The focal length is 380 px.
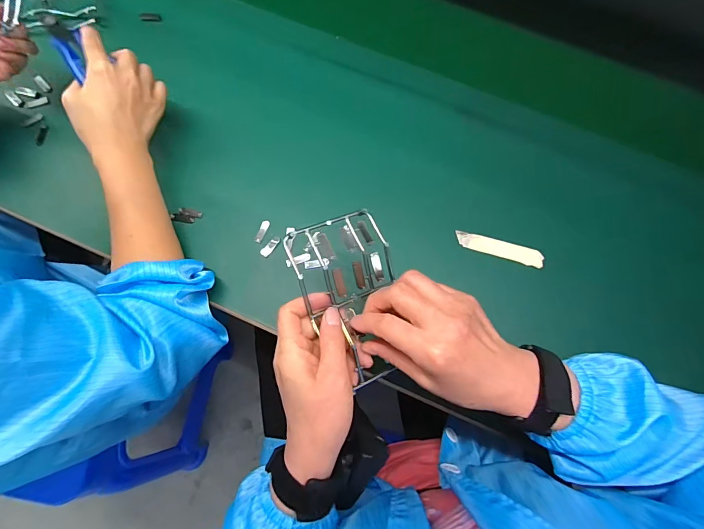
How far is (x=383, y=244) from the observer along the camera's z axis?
343mm

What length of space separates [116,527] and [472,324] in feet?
4.256

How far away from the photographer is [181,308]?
367mm

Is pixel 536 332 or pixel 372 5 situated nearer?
pixel 536 332

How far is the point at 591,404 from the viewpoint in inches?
11.48

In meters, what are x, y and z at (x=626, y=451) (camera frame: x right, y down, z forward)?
(0.206, 0.140, 0.282)

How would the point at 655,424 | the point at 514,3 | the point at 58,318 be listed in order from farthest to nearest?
the point at 514,3, the point at 58,318, the point at 655,424

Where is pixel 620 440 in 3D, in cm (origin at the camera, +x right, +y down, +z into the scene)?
(19.7, 12.9, 27.6)

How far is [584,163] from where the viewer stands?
46.6 centimetres

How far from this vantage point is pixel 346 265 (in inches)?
13.01

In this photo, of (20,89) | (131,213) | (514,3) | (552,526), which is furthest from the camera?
(514,3)

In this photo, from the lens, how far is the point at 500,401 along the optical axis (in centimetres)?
28.3

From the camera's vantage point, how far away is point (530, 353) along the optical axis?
0.308 m

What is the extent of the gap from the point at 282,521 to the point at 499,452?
0.978 ft

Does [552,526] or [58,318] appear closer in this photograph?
[552,526]

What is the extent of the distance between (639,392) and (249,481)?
12.48 inches

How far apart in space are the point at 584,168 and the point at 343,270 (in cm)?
35.1

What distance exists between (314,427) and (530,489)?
17.6 cm

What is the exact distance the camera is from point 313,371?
11.44 inches

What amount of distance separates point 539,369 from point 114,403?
35.1 cm

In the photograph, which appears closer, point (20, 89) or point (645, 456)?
point (645, 456)

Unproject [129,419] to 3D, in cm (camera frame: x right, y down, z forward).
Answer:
(-33.0, 23.0, 55.7)

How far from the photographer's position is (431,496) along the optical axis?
1.208ft
